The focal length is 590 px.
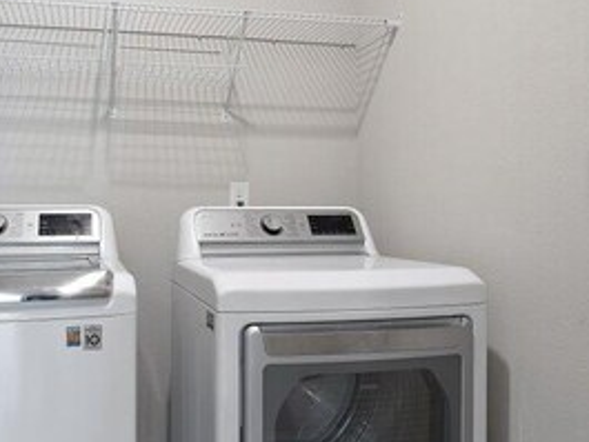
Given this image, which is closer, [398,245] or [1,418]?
[1,418]

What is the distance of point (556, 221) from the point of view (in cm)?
148

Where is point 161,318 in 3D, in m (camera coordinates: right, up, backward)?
(-0.50, -0.36, -2.12)

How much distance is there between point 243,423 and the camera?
1.30 metres

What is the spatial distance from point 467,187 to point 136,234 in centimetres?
112

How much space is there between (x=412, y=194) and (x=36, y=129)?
132 centimetres

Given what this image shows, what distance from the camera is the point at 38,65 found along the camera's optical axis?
1.99 metres

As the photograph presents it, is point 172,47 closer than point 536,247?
No

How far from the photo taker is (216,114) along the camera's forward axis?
2.23m

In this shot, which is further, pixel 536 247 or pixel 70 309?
pixel 536 247

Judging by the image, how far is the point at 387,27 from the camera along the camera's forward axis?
2.19m

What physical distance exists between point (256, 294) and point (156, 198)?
0.98m

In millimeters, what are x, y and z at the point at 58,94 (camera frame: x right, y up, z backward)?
(-856, 457, -2029)

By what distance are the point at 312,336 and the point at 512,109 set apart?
79 cm

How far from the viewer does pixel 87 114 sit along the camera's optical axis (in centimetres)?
206

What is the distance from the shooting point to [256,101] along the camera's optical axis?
2.29 metres

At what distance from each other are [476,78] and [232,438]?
116 cm

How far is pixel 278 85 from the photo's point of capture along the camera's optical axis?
2.32m

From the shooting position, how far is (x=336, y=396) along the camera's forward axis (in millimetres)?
1422

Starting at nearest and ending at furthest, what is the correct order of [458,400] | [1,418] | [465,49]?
[1,418], [458,400], [465,49]

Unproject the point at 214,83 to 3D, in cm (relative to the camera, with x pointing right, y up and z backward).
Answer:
(-32, 52, -223)

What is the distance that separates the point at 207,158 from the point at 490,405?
123 cm

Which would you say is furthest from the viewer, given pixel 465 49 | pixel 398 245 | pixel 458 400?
pixel 398 245
